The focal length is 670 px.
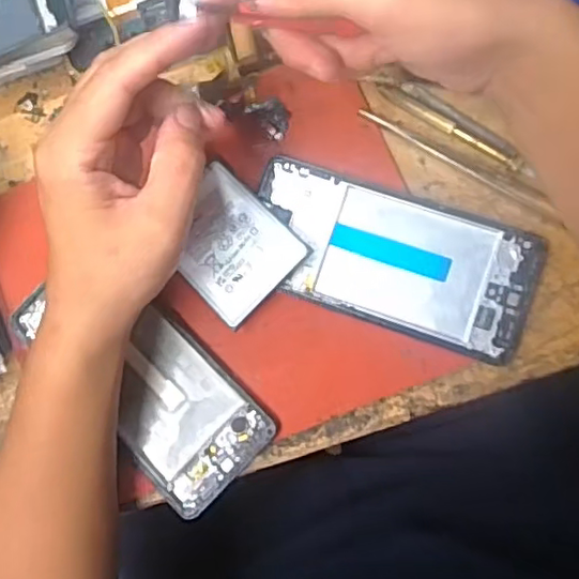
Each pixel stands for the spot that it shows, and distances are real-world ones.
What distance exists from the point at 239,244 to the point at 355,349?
0.089 metres

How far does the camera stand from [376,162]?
39.3cm

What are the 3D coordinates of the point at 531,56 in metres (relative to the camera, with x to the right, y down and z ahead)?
(0.098, -0.095, 0.276)

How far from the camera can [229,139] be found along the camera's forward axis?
0.399 metres

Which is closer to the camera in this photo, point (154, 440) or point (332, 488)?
point (154, 440)

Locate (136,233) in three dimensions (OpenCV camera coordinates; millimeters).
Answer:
(-68, -25, 286)

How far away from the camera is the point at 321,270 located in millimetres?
383

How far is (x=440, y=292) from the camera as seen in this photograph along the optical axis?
0.382 m

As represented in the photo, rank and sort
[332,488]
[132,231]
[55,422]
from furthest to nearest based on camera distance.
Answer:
[332,488] > [55,422] > [132,231]

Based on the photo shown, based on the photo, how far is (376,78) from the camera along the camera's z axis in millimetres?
393

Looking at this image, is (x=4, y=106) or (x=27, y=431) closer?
(x=27, y=431)

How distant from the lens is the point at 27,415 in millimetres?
319

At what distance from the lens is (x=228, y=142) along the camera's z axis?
399 mm

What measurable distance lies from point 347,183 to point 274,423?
0.469 ft

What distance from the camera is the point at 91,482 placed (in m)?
0.339

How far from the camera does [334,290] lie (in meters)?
0.382

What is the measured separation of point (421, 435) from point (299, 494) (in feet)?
0.361

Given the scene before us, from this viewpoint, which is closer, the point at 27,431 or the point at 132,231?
the point at 132,231

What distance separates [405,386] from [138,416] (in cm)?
15.4

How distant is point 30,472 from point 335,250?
0.655 ft

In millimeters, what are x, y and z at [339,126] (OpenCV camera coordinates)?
(29, -96, 391)

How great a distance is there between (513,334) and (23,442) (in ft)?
0.862

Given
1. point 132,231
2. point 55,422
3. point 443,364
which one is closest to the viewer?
point 132,231
